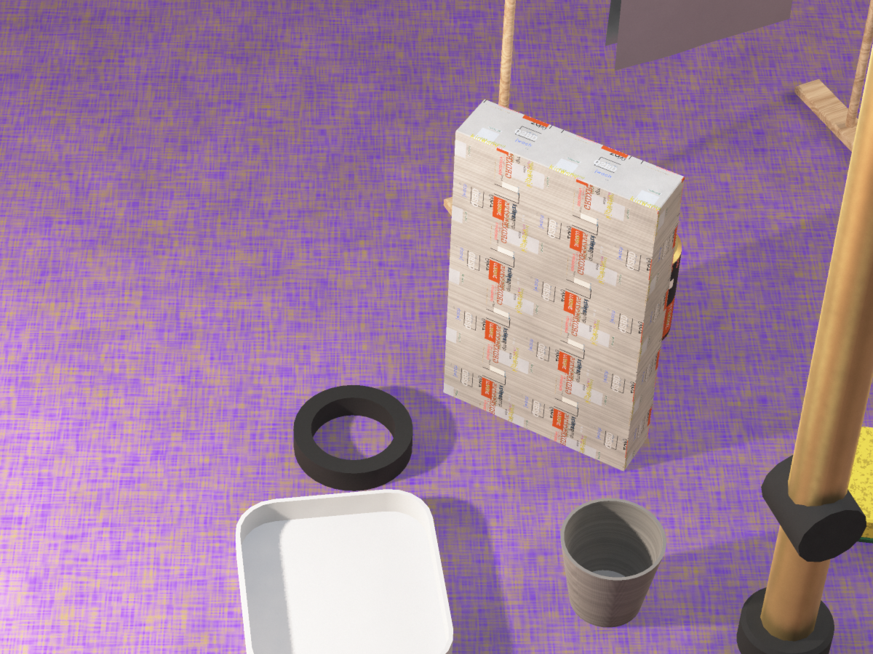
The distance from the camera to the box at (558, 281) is 1.96 meters.
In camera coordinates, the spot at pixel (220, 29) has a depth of 2.51 meters.
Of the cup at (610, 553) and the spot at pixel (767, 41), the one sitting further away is the spot at pixel (767, 41).
